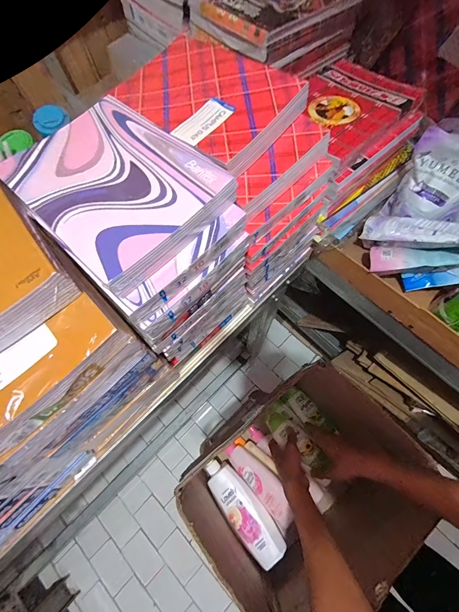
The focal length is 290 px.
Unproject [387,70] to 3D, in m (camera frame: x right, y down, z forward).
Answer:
(0.352, -0.526, 0.636)

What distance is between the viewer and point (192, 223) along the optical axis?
0.906 ft

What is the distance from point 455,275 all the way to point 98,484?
4.316 feet

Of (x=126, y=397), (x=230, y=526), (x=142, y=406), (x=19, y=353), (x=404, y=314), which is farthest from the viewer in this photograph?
(x=230, y=526)

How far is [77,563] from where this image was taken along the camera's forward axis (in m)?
1.02

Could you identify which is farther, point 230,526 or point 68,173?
point 230,526

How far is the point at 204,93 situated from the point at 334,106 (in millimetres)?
266

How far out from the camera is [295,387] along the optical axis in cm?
77.1

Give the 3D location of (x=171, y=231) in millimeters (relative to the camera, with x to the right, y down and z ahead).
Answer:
(-54, -69, 266)

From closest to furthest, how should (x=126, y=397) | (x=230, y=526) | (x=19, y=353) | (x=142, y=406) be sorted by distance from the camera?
(x=19, y=353)
(x=126, y=397)
(x=142, y=406)
(x=230, y=526)

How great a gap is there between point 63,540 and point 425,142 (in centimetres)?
147.0

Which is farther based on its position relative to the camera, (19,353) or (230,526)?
(230,526)

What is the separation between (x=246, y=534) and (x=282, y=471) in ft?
0.66

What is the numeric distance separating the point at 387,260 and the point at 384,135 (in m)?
0.21

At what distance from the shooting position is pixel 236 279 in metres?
0.41

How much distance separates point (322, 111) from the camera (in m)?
0.49

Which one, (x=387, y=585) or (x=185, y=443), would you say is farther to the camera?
(x=185, y=443)

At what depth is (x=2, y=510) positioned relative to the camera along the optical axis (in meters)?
0.36

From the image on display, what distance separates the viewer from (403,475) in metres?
0.43

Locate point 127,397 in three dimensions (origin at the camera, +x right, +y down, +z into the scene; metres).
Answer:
(-0.136, 0.121, 0.379)

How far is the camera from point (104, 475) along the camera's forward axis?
1.14 metres

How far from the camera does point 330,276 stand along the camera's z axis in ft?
2.01

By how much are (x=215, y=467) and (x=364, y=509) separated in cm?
32.8
